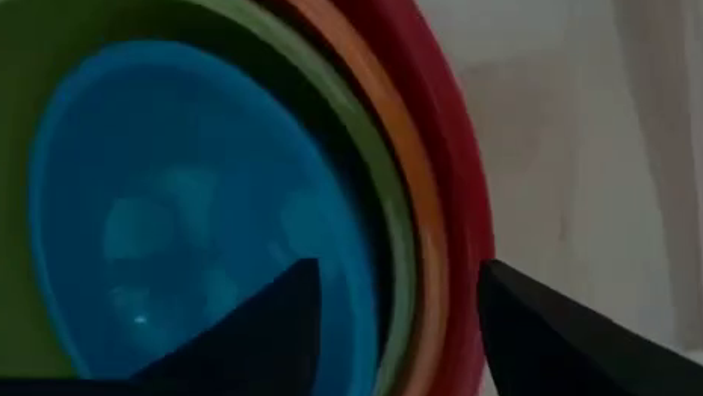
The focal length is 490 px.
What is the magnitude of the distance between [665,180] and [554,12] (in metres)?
0.090

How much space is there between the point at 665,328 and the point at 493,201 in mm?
104

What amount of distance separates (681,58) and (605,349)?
19.1 cm

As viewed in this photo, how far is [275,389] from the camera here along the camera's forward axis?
66 mm

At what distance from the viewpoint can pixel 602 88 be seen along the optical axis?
0.210 metres

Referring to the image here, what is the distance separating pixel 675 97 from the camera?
207 millimetres

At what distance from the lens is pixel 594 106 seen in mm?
212

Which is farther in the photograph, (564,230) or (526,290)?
(564,230)

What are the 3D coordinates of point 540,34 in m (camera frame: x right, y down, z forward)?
(0.081, -0.070, 0.207)

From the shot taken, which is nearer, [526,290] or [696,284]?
[526,290]

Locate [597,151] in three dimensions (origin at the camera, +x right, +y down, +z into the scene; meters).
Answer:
(0.110, -0.021, 0.216)

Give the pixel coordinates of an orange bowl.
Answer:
[419,247]

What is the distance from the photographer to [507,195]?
0.226m

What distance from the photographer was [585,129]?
0.703ft

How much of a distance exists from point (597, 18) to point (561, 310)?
171 mm

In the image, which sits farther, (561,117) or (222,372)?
(561,117)

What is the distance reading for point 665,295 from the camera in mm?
228

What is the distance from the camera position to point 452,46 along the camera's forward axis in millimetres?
212

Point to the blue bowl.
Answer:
(179, 207)
